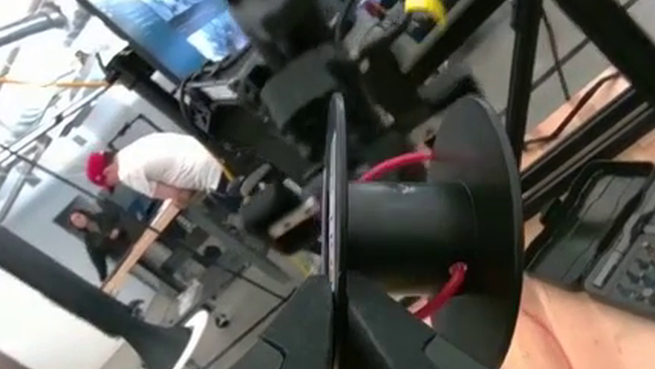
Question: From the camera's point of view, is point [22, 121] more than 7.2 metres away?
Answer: No.

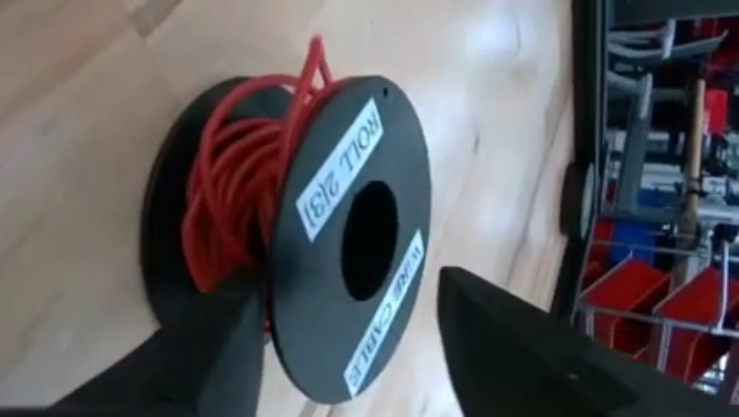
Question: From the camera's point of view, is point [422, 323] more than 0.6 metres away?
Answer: No.

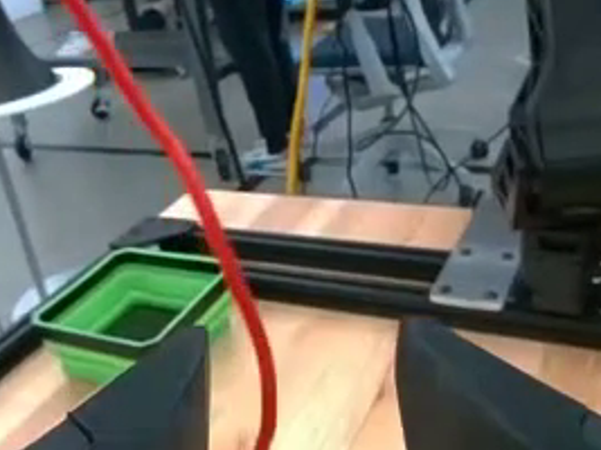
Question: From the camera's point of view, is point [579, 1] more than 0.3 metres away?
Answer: Yes.

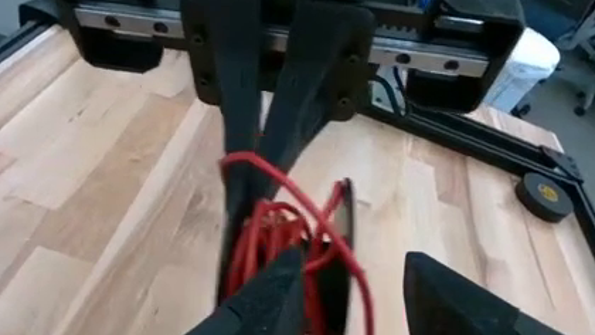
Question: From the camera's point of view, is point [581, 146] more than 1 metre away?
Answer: Yes.

